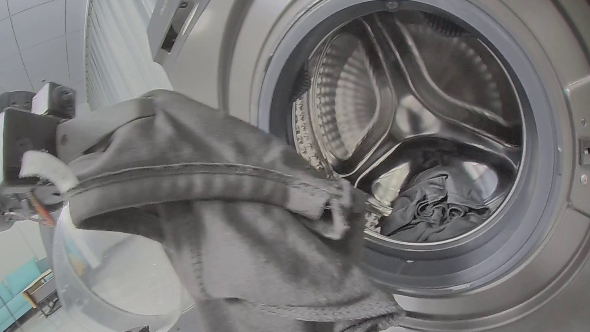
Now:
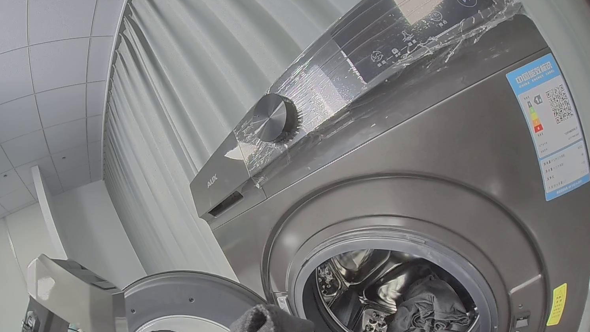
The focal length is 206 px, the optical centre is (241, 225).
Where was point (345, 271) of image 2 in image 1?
[333, 160]
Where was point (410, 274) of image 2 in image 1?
[412, 165]
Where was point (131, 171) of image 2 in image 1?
[113, 84]
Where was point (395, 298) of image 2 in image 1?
[392, 197]
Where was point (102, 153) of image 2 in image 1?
[84, 72]
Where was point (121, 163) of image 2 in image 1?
[103, 77]
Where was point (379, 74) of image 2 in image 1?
out of view
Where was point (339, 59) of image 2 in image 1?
out of view
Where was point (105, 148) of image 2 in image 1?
[87, 65]
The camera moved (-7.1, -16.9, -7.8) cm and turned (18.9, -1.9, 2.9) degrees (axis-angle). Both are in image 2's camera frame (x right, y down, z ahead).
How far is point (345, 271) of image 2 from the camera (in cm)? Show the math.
In image 1: (333, 160)
Lens distortion: too large to triangulate
Estimated depth: about 62.3 cm
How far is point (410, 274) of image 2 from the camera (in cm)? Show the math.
In image 1: (412, 165)
Lens distortion: too large to triangulate
Estimated depth: about 45.5 cm
